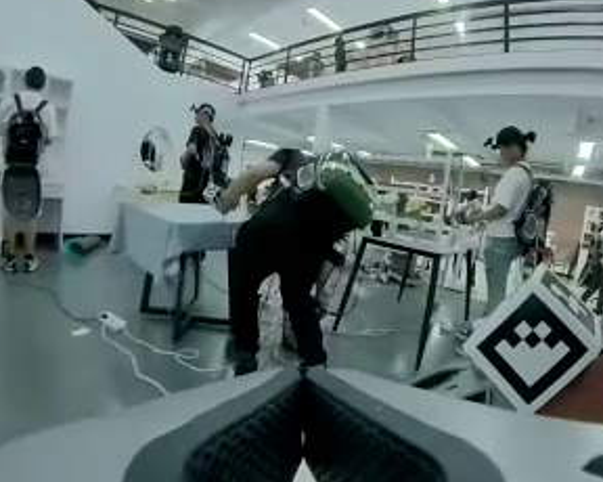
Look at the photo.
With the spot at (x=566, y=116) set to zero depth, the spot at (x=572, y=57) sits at -0.87 metres.
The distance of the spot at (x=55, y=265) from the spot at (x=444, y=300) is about 4.23 metres.
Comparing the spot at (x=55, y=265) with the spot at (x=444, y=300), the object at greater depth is the spot at (x=444, y=300).
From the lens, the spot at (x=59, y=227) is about 3.05 metres away.
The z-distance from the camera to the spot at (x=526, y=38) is 3.12 metres.
